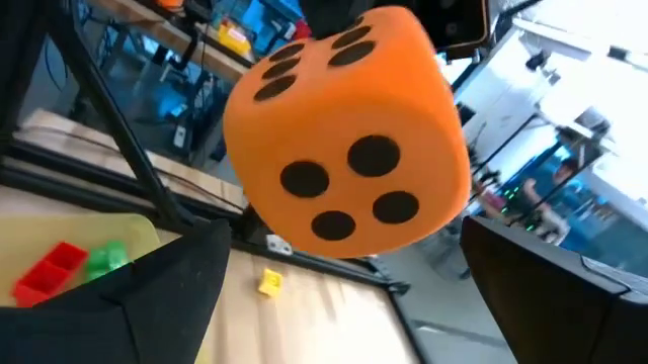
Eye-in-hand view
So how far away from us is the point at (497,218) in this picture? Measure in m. 3.385 m
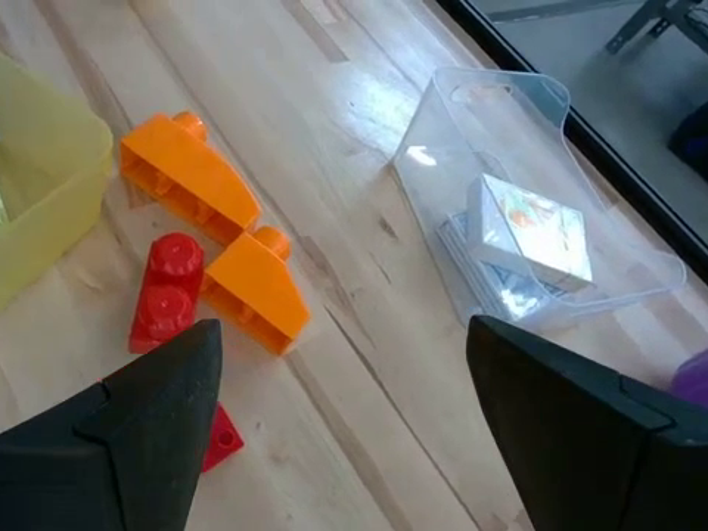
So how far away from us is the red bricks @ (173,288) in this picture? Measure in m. 0.244 m
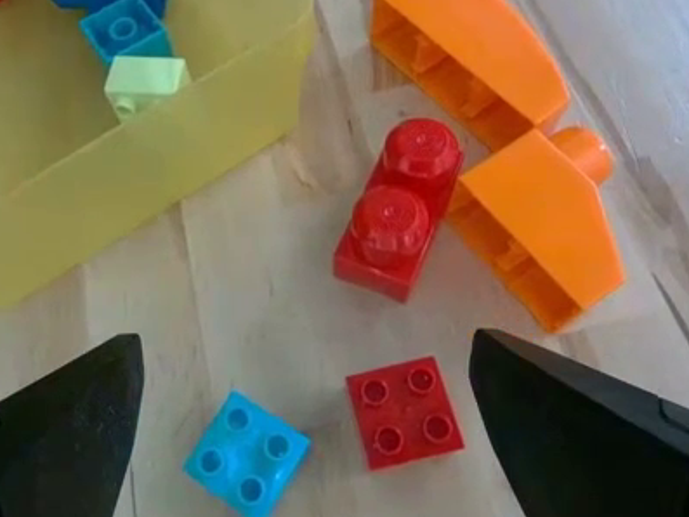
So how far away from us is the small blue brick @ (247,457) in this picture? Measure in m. 0.181 m
